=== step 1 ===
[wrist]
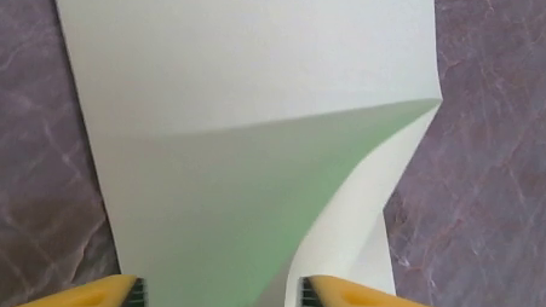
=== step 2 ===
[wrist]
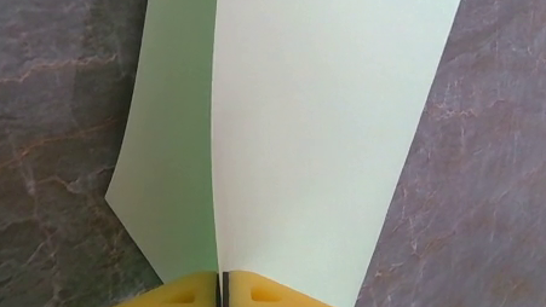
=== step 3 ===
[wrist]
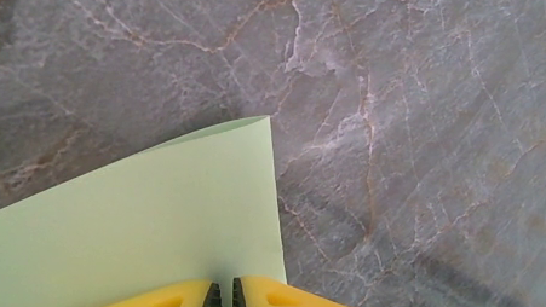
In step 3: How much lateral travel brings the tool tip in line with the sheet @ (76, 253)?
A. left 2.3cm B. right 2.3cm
A. left 2.3cm

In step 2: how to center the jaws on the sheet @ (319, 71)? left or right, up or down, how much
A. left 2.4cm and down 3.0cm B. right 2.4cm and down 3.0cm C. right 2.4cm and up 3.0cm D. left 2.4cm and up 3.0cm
C. right 2.4cm and up 3.0cm

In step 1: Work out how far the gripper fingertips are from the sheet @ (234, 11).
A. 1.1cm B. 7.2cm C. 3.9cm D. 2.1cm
B. 7.2cm

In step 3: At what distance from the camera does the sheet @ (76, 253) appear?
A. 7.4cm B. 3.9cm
A. 7.4cm

